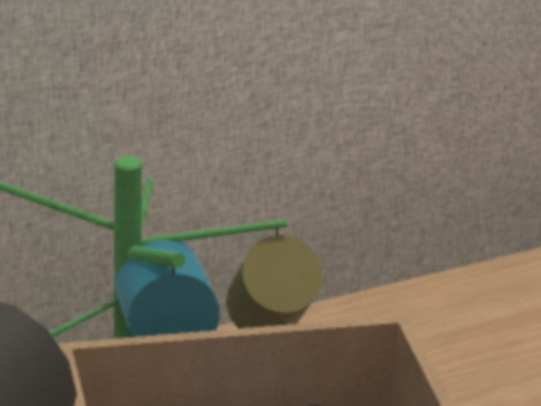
Operator: Can you estimate how far the mug at column 274, row 284 is from the spot at pixel column 133, row 196? (Unit: metres)
Robot: I get 0.15 meters.
Operator: Depth reading at the mug at column 274, row 284? (Unit: metres)
Robot: Its depth is about 1.77 meters.
Operator: Does the camera see the spot at pixel column 216, row 259 from a shorter distance than the spot at pixel column 133, row 196?
Robot: No
Operator: Tell me the distance from the viewpoint to the spot at pixel column 410, row 401. (Unit: metres)
Robot: I'd estimate 1.68 meters.
Operator: Estimate the real-world distance between the spot at pixel column 359, row 380 and the spot at pixel column 410, row 401. (Unit: metres)
Robot: Approximately 0.06 meters.
Operator: Quick check: how far is the spot at pixel column 219, row 377 from the spot at pixel column 330, row 380? (Unit: metres)
Robot: My estimate is 0.10 meters.
Operator: How far apart, point to point, are the spot at pixel column 216, row 259 and the spot at pixel column 128, row 377? (Unit: metres)
Robot: About 0.43 meters.
Operator: Can you tell how far the spot at pixel column 128, row 377 is from the camera? (Unit: metres)
Robot: 1.67 meters, roughly.
